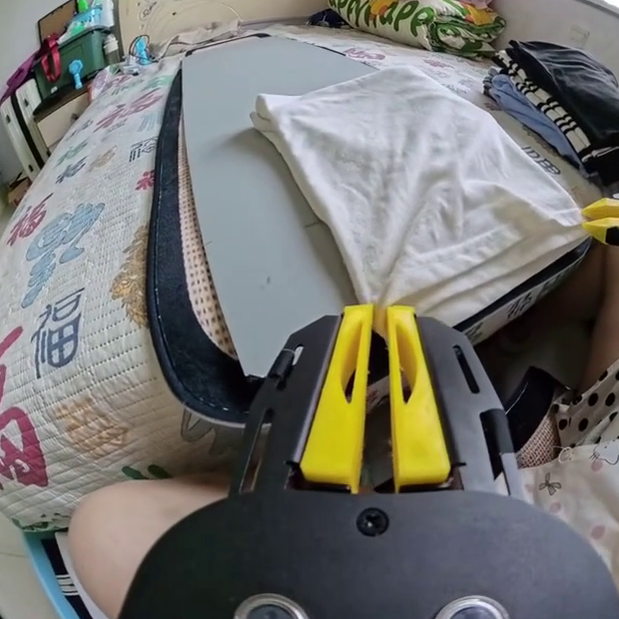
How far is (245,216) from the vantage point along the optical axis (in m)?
0.308

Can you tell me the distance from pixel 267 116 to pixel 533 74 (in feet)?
2.179

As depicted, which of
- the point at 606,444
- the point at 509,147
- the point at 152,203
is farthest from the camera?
the point at 152,203

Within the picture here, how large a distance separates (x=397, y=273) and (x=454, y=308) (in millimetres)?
58

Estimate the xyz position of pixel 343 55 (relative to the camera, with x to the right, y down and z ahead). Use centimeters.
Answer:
(6.2, -89.4, 74.6)

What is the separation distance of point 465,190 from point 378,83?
0.299 metres

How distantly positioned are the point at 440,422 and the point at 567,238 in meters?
0.338

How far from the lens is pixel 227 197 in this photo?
329 mm

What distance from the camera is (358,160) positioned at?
0.301 m

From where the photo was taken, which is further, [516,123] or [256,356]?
[516,123]

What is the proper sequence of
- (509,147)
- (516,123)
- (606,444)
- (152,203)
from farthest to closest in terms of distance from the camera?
(516,123), (152,203), (509,147), (606,444)

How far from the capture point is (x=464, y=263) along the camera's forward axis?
22.7cm

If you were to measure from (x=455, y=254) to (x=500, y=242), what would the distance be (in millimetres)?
58

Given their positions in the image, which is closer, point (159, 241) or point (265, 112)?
point (159, 241)

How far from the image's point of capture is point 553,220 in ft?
0.746

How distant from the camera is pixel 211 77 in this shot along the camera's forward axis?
66.5cm

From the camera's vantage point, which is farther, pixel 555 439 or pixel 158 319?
pixel 555 439

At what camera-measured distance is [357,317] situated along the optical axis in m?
0.112

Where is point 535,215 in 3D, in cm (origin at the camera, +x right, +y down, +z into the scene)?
(24.9, -10.9, 23.4)

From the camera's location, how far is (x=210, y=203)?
326mm

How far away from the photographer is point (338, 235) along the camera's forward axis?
261 mm

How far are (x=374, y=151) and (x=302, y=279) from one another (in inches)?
7.46

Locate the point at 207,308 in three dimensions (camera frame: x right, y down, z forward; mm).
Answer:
(-96, -1, 259)
